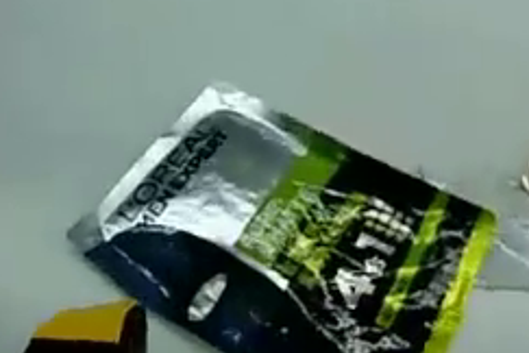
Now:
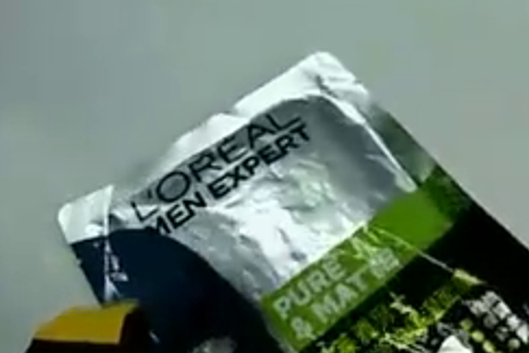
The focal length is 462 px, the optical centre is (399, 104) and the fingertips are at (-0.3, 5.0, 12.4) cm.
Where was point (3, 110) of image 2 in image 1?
out of view
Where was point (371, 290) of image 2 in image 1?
[300, 217]
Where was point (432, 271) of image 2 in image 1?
[334, 198]
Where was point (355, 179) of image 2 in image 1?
[266, 155]
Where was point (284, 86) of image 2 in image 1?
[198, 108]
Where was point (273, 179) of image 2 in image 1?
[212, 168]
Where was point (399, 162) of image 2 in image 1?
[292, 138]
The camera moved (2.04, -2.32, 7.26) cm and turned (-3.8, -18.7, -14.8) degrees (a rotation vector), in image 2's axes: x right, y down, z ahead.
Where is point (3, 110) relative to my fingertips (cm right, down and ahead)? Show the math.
Same point in image 1: out of view, so can't triangulate
Depth ≈ 14.1 cm
Right of the camera ≈ -16.7 cm
Down from the camera ≈ 0.3 cm
Offset = (right, down, depth) - fingertips = (-16.7, 0.3, 14.1) - (-0.3, 5.0, 12.4) = (-16.4, -4.7, 1.7) cm
Between the fingers? no
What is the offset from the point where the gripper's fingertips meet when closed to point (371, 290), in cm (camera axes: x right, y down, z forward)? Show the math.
Same point in image 1: (300, 217)
Lens distortion: large, but it has little effect on this depth
Corrected for the turn = (300, 217) rotated by (3.8, 18.7, 14.8) degrees = (430, 174)
Disparity in y = 174 - 290 = -116 px
Pixels from centre = 174 - 104 = 70 px
Depth = (focal length × move down - pixels from centre × move ahead) / disparity = (462 × (-2.32) - 70 × 7.26) / (-116) = (-1071.84 - 508.2) / (-116) = -1580.04 / (-116) = 13.6 cm
Right of the camera ≈ -0.9 cm
Down from the camera ≈ 5.8 cm
Offset = (right, down, depth) - fingertips = (-0.9, 5.8, 13.6) - (-0.3, 5.0, 12.4) = (-0.6, 0.8, 1.2) cm
Between the fingers? maybe
